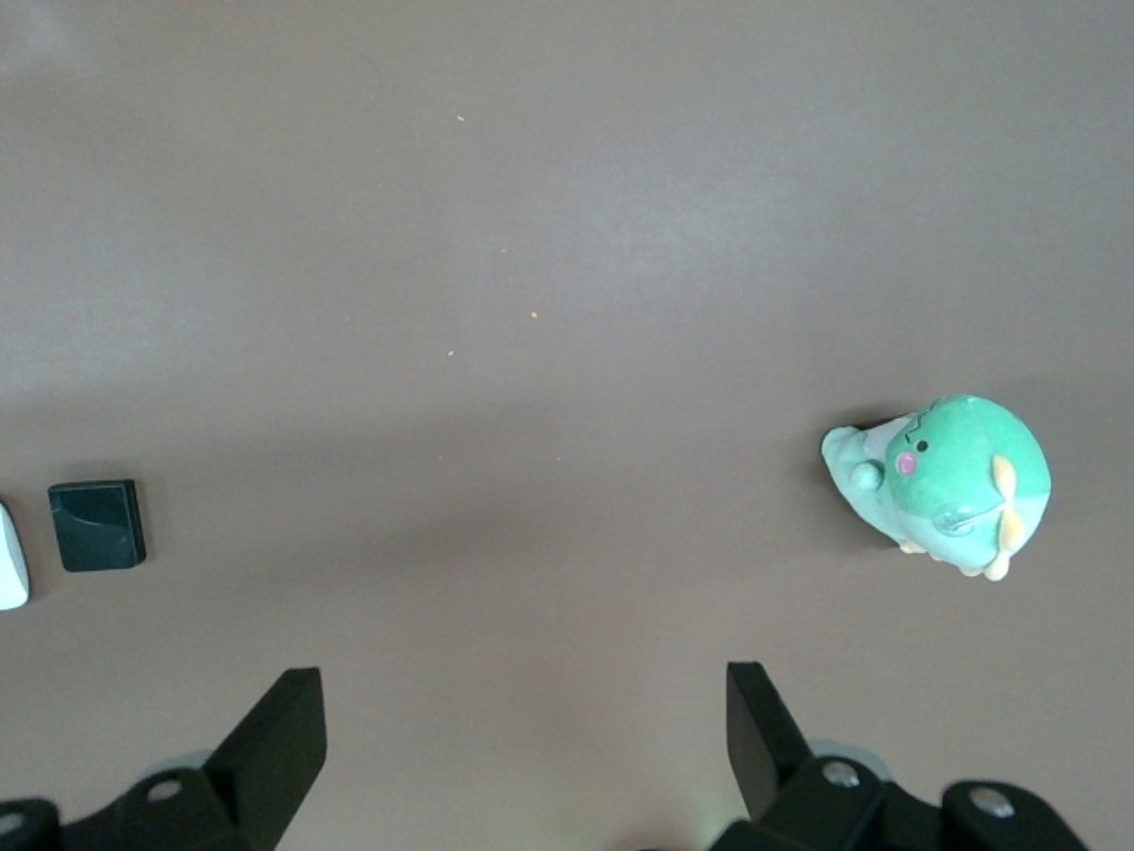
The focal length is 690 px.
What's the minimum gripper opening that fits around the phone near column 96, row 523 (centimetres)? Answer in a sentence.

From the image, the width of the phone near column 96, row 523 is estimated at 7.7 centimetres.

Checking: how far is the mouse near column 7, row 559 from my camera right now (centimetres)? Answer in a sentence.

The distance from the camera to the mouse near column 7, row 559 is 64.3 centimetres.

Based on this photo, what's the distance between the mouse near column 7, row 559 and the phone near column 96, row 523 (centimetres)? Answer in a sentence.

The actual distance between the mouse near column 7, row 559 and the phone near column 96, row 523 is close to 9.9 centimetres.

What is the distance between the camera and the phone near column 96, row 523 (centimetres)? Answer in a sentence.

The camera is separated from the phone near column 96, row 523 by 63.1 centimetres.

